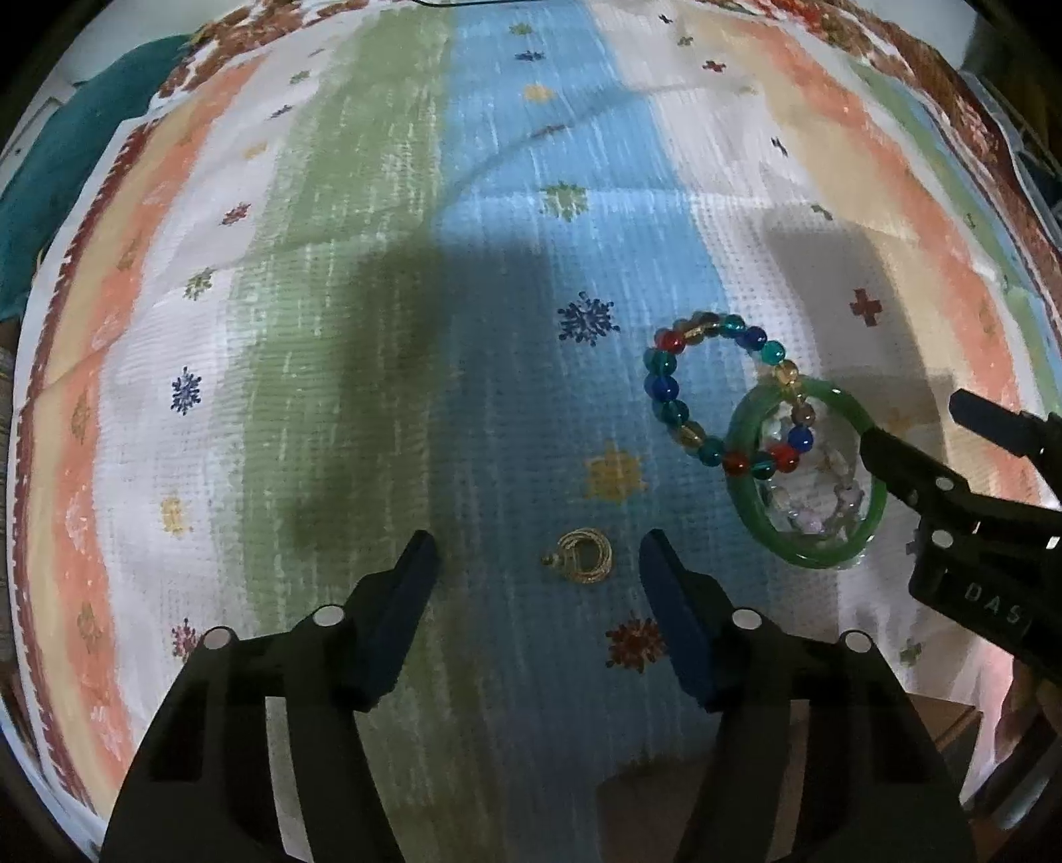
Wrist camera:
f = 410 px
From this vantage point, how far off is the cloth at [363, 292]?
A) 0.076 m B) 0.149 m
B
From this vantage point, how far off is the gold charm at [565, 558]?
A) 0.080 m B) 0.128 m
B
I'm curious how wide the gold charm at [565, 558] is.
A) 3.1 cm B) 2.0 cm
B
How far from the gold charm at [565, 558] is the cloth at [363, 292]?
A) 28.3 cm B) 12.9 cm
B
